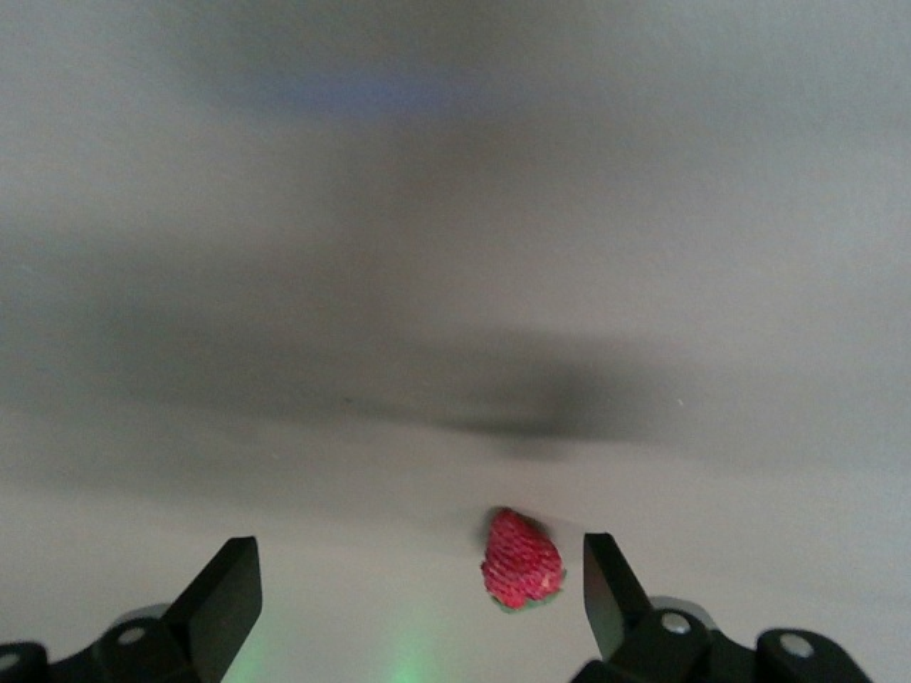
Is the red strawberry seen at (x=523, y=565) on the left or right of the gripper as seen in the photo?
Right, that's it.
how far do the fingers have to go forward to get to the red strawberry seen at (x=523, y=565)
3.6 cm more.
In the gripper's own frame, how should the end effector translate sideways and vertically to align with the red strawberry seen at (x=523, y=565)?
Move 3.5 cm to the right and 2.6 cm down.
